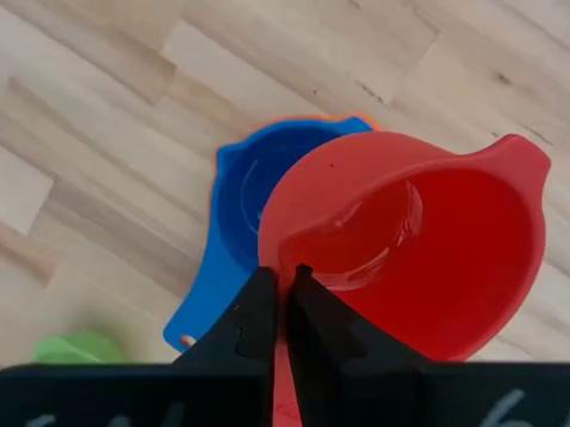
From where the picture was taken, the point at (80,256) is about 22.8cm away.
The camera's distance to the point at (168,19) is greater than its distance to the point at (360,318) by 13.0cm.
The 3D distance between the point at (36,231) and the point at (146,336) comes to 9.6cm.
